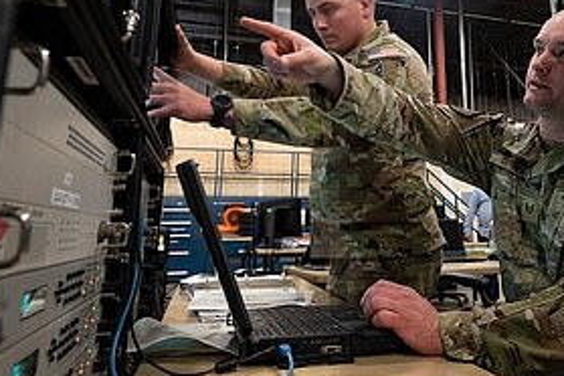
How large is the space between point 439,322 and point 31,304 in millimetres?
678

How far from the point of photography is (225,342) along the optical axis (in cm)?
101

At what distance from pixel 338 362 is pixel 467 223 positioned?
656 cm

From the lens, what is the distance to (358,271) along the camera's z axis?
5.58 feet

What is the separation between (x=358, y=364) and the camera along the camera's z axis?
3.04 feet

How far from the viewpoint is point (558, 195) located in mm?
1178

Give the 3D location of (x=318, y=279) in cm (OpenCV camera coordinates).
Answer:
(18, 37, 239)

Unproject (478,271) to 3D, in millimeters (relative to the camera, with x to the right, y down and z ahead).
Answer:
(1249, 523, 3392)

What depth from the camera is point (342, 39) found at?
1.79 metres

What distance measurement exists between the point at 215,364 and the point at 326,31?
1189 mm

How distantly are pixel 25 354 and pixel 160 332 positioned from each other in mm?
551

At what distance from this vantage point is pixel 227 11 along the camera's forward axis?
8229mm

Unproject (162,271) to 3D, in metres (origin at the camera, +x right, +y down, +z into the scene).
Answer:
(-0.29, 0.20, 1.54)

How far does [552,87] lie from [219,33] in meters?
8.12

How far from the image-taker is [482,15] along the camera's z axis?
8.07 metres

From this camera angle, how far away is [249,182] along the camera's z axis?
846 cm

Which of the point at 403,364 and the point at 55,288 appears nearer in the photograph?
the point at 55,288

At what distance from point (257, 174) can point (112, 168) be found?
25.1 feet

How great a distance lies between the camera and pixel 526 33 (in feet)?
28.7
